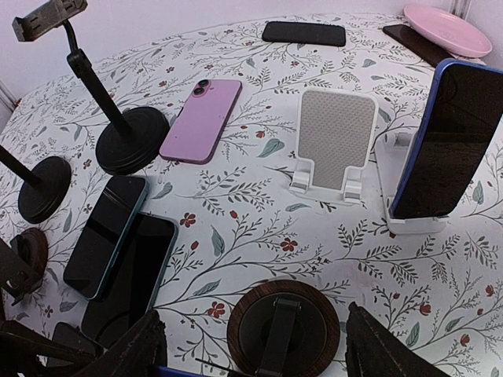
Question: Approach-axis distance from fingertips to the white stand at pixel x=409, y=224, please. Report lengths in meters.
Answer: Estimated 0.122 meters.

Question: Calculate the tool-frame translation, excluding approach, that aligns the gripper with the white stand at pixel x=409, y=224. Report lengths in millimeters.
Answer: Aligning the claw with the white stand at pixel x=409, y=224 in gripper coordinates takes 146 millimeters right and 39 millimeters down.

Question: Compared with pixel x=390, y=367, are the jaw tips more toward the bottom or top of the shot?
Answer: The jaw tips are nearer the top of the shot than pixel x=390, y=367.

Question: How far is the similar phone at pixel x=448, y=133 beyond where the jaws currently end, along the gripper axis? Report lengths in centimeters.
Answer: Close to 8.7 centimeters.

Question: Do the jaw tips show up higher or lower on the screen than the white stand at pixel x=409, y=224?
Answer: The jaw tips are lower in the frame.

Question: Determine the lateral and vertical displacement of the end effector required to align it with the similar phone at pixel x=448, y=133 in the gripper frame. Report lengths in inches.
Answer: Move the gripper 5.3 inches right and 2.2 inches up.

